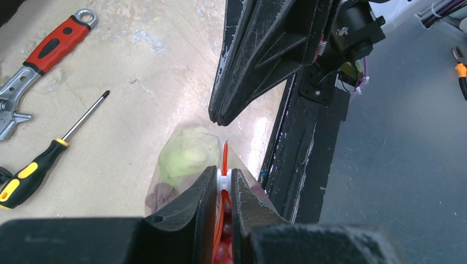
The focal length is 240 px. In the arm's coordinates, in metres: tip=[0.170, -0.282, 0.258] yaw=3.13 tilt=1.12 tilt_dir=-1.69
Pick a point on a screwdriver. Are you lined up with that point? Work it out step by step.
Screwdriver: pixel (49, 154)
Going straight down, the gripper lands at: (197, 188)
Gap right in the picture ≈ -0.204 m
Gap up in the picture ≈ 0.041 m
Picture right, in the arm's axes = (cos(yaw), sin(yaw)) = (cos(3.13), sin(3.13)) = (-1.000, 0.012)
Picture up, in the arm's axes = (-sin(yaw), cos(yaw)) = (-0.012, -1.000)
Move = gap right * picture right + gap up * picture up = -0.204 * (-1.000, 0.012) + 0.041 * (-0.012, -1.000) = (0.204, -0.043) m
Target = tip + move = (0.170, -0.282) + (0.204, -0.043) = (0.374, -0.325) m
Length of the move = sqrt(0.204^2 + (-0.043)^2) = 0.208 m
Lined up (within 0.02 m)? 0.208 >= 0.02, so no
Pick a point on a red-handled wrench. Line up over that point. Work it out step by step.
Red-handled wrench: pixel (47, 47)
Going straight down, the gripper lands at: (197, 188)
Gap right in the picture ≈ -0.237 m
Gap up in the picture ≈ 0.202 m
Picture right, in the arm's axes = (cos(yaw), sin(yaw)) = (cos(3.13), sin(3.13)) = (-1.000, 0.012)
Picture up, in the arm's axes = (-sin(yaw), cos(yaw)) = (-0.012, -1.000)
Move = gap right * picture right + gap up * picture up = -0.237 * (-1.000, 0.012) + 0.202 * (-0.012, -1.000) = (0.235, -0.205) m
Target = tip + move = (0.170, -0.282) + (0.235, -0.205) = (0.405, -0.487) m
Length of the move = sqrt(0.235^2 + (-0.205)^2) = 0.312 m
Lined up already (within 0.02 m)? 0.312 >= 0.02, so no
